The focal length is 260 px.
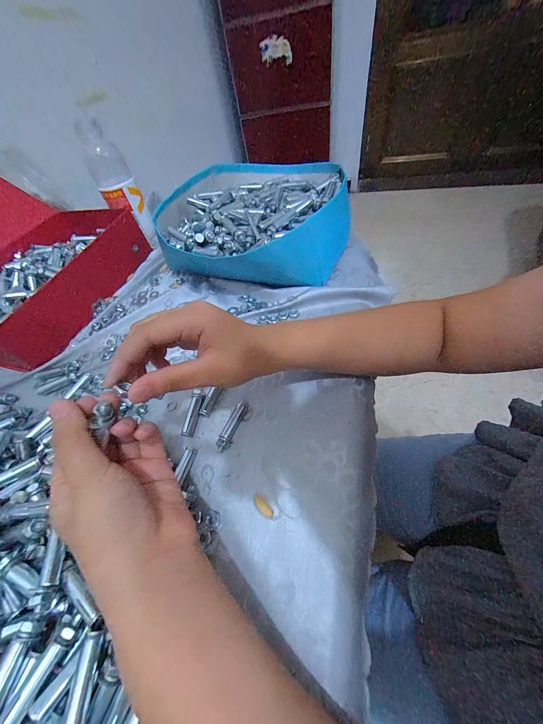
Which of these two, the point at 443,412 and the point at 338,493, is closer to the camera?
the point at 338,493

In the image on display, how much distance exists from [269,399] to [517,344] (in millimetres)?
244

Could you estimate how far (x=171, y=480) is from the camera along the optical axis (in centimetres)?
18.7

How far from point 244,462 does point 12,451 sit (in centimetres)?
22.4

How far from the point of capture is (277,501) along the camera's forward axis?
22.5 centimetres

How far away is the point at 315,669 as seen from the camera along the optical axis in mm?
165

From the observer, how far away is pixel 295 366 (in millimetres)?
235

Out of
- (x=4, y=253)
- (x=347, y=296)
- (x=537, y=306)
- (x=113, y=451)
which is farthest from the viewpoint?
(x=4, y=253)

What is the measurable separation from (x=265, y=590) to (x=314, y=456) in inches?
4.16

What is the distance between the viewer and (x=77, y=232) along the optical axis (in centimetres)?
48.5

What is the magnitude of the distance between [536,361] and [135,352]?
34.3cm

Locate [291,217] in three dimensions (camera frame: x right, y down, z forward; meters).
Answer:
(0.027, -0.198, 0.354)

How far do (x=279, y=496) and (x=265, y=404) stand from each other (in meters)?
0.089

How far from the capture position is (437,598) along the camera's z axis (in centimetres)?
31.7

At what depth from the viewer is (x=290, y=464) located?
243 millimetres

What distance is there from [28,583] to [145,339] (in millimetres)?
202

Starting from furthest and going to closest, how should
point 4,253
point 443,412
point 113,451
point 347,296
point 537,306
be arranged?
point 443,412 > point 4,253 > point 347,296 > point 537,306 > point 113,451

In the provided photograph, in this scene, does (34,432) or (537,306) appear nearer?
(537,306)

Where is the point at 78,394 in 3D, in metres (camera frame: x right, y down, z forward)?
(-0.232, 0.039, 0.311)

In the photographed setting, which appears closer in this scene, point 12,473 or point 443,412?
point 12,473

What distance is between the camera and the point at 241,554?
0.205 metres

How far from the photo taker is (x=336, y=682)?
0.163 meters

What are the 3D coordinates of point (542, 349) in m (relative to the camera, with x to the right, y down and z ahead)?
(0.246, -0.011, 0.234)
